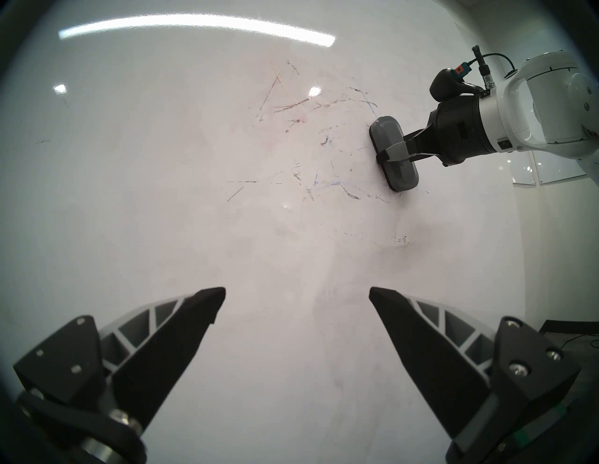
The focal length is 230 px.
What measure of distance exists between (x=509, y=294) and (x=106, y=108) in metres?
0.878

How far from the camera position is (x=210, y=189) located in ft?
0.842

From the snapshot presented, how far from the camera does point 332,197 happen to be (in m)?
0.320

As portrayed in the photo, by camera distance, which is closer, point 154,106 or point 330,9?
point 154,106

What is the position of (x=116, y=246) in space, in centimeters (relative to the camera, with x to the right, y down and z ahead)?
(-18.6, 1.7, 21.3)

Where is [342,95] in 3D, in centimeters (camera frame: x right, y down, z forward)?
(7.2, -21.7, 34.8)

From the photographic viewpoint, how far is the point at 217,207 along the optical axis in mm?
257

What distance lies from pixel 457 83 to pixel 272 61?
24.8 centimetres

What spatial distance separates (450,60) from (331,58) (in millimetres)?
429

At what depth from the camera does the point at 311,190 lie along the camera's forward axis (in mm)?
308

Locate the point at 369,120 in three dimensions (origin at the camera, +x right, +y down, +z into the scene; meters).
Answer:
(0.119, -0.182, 0.364)

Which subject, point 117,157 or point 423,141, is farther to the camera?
point 423,141

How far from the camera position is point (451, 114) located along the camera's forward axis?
24.2 centimetres

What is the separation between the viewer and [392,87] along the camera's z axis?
1.308 feet

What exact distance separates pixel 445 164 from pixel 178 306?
34.5cm

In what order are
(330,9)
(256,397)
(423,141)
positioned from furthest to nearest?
(330,9) > (423,141) > (256,397)

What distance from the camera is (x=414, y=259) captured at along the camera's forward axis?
0.370 meters

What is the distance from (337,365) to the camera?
0.956ft

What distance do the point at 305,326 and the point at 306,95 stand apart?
322mm

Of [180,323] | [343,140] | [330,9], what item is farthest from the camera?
[330,9]

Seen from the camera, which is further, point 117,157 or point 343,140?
point 343,140

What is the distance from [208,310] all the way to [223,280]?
0.513 feet

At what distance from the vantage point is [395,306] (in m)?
0.090
